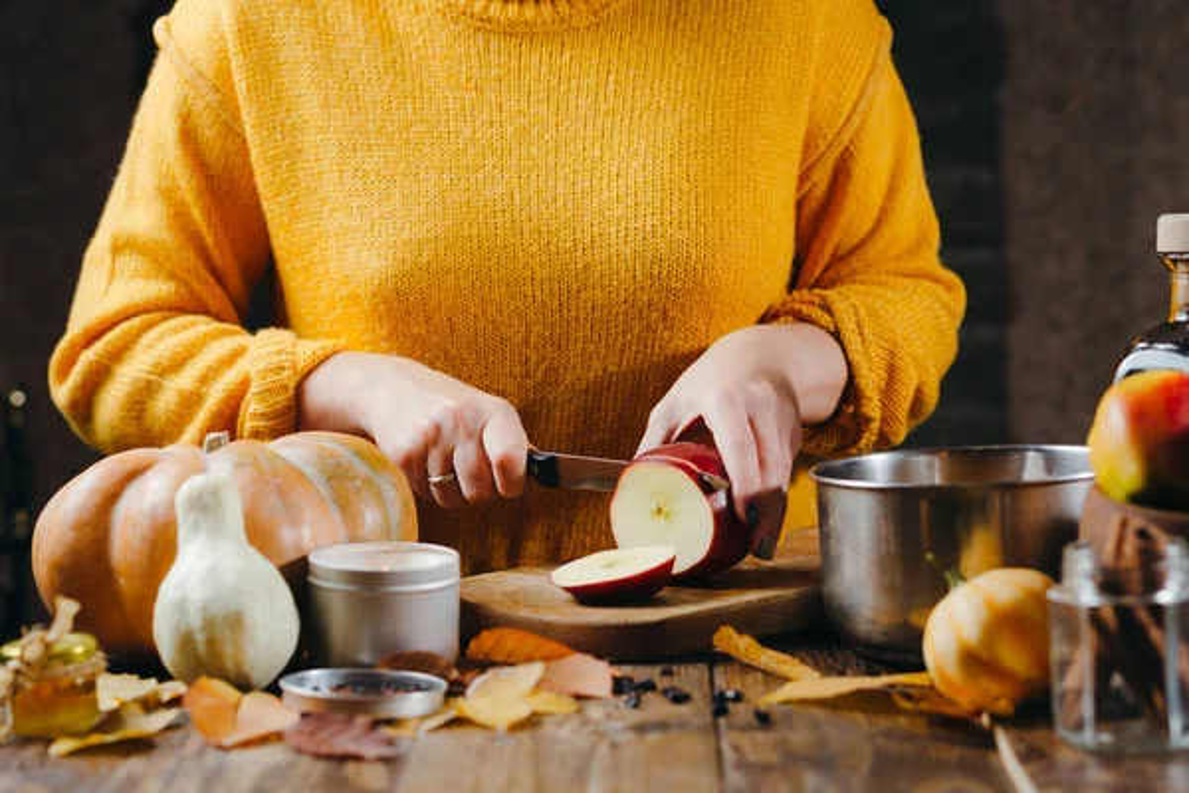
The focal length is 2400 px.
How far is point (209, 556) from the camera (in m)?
1.296
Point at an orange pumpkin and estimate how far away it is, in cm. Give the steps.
Pixel: (139, 520)
Edge pixels: (36, 564), (401, 472)
Apparent size = √((401 − 36)² + (564 − 472)²) = 376 px
Actual size ≈ 21.7 cm
Depth = focal length × actual size / apparent size = 2400 × 21.7 / 376 = 138.5 cm
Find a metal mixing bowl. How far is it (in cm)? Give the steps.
Pixel: (940, 524)
Edge pixels: (823, 579), (1088, 462)
Apparent size = √((1088 − 823)² + (579 − 462)²) = 290 px
Actual size ≈ 16.0 cm
Depth = focal length × actual size / apparent size = 2400 × 16.0 / 290 = 132.4 cm
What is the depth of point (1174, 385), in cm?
123.4
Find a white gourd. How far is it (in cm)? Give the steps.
Pixel: (222, 595)
Edge pixels: (199, 474), (238, 686)
Apparent size = √((238 − 199)² + (686 − 474)²) = 216 px
Actual size ≈ 11.6 cm
Depth = focal length × actual size / apparent size = 2400 × 11.6 / 216 = 128.9 cm
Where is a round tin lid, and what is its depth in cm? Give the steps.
Pixel: (363, 692)
Edge pixels: (282, 690), (444, 694)
Apparent size = √((444 − 282)² + (694 − 690)²) = 162 px
Actual size ≈ 8.6 cm
Depth = focal length × actual size / apparent size = 2400 × 8.6 / 162 = 127.4 cm
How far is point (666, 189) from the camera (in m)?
1.764
